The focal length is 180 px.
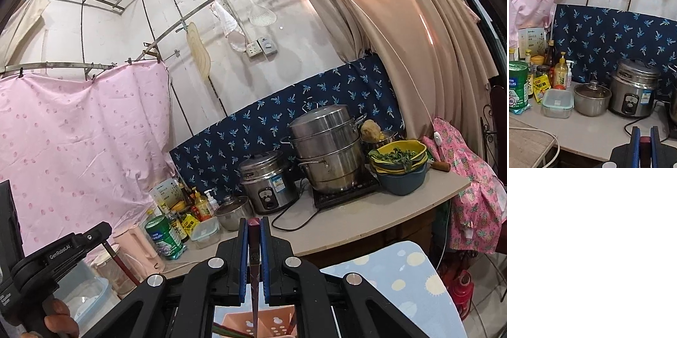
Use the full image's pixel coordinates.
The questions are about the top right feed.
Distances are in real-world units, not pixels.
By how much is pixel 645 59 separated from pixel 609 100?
0.36 metres

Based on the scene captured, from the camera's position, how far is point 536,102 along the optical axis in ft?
3.01

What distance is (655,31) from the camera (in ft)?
3.21

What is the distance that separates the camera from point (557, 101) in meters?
0.82

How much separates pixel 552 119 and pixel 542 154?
0.26m

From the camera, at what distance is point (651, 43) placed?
1006mm

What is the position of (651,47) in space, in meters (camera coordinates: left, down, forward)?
(-0.339, -0.217, 1.012)

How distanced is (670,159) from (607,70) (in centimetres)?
109.4

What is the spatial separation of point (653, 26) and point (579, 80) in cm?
59.3

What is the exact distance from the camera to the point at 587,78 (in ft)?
4.06

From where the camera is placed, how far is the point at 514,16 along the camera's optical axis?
0.83 meters

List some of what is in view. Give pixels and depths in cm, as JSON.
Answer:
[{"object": "rice cooker", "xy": [634, 96], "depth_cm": 83.2}, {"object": "counter", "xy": [597, 131], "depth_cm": 75.8}]

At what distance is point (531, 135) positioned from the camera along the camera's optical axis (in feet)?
2.06

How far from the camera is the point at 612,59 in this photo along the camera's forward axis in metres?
1.12

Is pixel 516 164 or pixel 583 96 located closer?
pixel 516 164

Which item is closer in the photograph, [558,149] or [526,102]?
[558,149]

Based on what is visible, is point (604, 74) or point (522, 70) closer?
point (522, 70)

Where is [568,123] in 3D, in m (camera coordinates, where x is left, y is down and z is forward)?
(0.114, 0.171, 0.791)
